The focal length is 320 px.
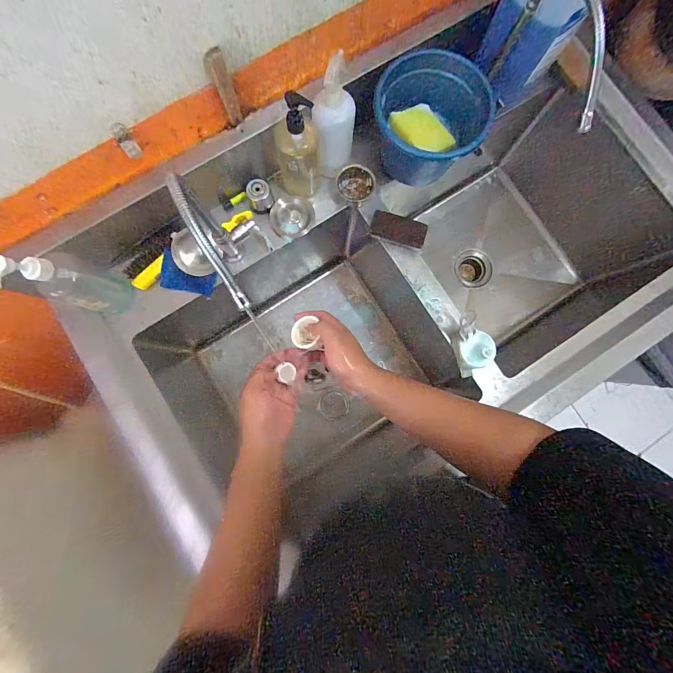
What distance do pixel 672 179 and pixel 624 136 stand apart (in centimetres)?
13.9

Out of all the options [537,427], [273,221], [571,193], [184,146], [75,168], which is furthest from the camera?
[571,193]

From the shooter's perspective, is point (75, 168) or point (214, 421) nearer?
point (75, 168)

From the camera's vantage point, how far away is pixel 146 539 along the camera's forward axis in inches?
34.68

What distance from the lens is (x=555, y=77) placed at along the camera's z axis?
2.410 ft

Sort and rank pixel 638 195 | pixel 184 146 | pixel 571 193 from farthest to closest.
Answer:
pixel 571 193, pixel 638 195, pixel 184 146

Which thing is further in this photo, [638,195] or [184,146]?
[638,195]

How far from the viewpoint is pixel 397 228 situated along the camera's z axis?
1.999ft

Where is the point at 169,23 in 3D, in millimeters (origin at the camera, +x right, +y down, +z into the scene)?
(-190, -357, 370)

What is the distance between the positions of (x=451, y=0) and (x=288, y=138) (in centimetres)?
38.8

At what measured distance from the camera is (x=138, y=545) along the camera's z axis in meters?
0.866

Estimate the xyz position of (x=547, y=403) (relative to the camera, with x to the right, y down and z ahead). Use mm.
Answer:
(381, 120, 587)

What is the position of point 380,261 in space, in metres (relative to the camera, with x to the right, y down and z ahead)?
(0.118, -0.200, 0.871)

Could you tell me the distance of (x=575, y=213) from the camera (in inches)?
33.94

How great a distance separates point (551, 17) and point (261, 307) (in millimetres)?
779

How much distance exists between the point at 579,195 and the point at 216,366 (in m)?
1.055

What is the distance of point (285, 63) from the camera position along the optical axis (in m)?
0.497

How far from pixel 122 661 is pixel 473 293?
1267 mm

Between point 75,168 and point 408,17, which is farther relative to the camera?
point 408,17

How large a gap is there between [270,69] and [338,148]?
0.479 feet

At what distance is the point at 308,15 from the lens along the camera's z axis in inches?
17.84

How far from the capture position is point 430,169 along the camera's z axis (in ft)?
2.032

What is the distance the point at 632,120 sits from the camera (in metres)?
0.686
